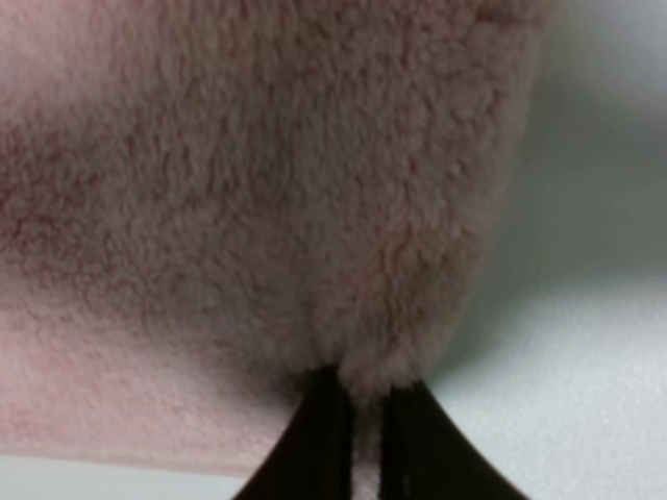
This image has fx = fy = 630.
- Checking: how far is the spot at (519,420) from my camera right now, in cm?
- 10.9 centimeters
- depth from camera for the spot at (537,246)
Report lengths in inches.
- 3.7 inches
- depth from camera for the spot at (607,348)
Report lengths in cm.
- 10.0 centimeters
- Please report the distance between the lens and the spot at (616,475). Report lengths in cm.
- 11.1 centimeters
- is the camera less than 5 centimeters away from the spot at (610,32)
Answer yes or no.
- no
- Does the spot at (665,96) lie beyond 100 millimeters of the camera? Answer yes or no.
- no
